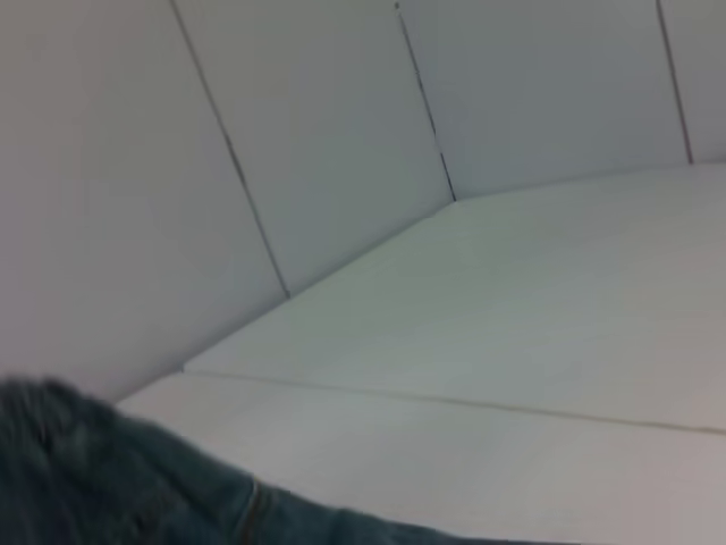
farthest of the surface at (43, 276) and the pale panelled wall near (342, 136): the pale panelled wall near (342, 136)
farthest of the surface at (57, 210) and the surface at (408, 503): the surface at (57, 210)
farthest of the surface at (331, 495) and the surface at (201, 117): the surface at (201, 117)
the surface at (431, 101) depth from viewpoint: 104.6 cm
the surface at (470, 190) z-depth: 107.5 cm
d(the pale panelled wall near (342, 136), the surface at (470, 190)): 24.3 cm
